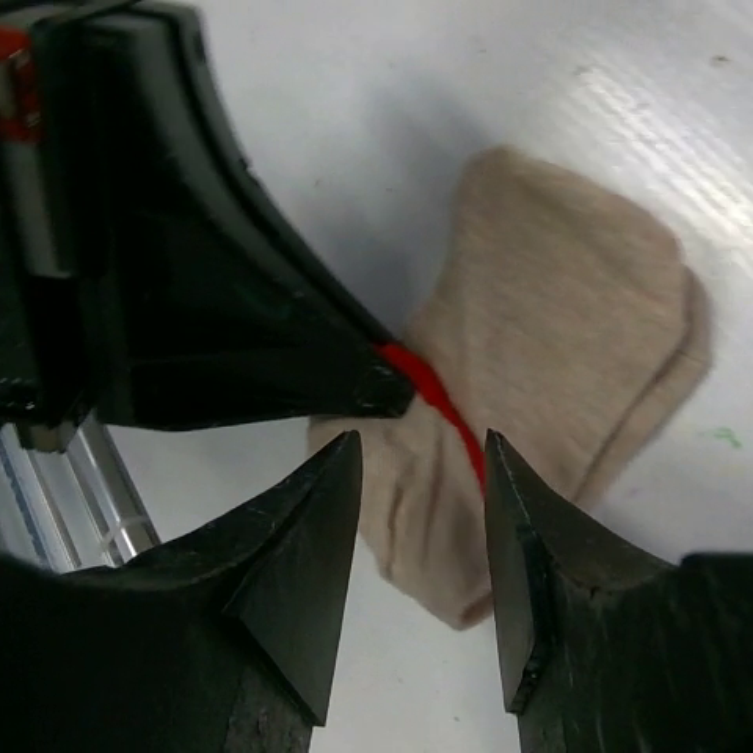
Measured from the fingertips, the beige fabric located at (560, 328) is 62 mm away.
